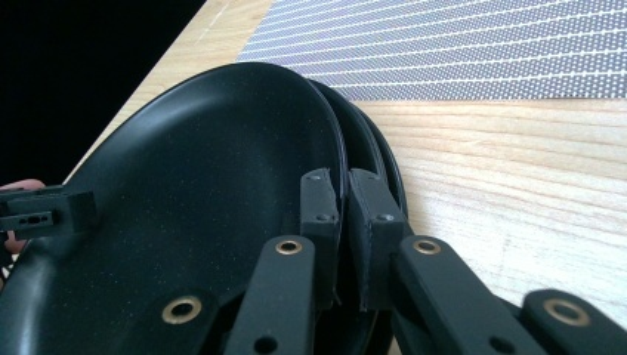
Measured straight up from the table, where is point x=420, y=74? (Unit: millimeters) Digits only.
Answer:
0
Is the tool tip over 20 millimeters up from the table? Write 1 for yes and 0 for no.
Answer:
1.
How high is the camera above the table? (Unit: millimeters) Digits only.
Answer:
134
